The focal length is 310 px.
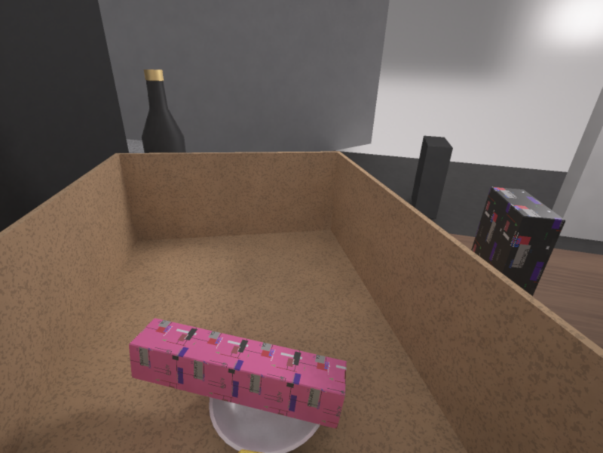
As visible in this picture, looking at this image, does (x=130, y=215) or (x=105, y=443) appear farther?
(x=130, y=215)

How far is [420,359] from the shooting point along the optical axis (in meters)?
0.349

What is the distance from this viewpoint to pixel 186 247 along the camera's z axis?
23.25 inches

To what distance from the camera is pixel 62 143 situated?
665 mm

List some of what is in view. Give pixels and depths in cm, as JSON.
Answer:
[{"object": "box", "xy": [240, 371], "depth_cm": 26.3}]

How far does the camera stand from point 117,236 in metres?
0.512

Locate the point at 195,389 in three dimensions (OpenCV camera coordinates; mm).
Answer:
(-94, 144, 279)

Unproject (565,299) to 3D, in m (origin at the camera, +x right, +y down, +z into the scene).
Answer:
(0.413, 0.114, 0.491)

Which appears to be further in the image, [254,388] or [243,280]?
[243,280]

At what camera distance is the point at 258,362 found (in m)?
0.272

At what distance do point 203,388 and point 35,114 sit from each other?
0.649m

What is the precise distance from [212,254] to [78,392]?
0.929 ft

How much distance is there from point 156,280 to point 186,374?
25.8 cm

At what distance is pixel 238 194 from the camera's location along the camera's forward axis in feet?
1.982

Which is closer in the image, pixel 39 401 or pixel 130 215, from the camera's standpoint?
pixel 39 401

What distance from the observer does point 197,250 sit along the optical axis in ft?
1.910

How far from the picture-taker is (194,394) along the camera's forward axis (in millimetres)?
323

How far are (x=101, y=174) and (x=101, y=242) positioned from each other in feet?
0.329
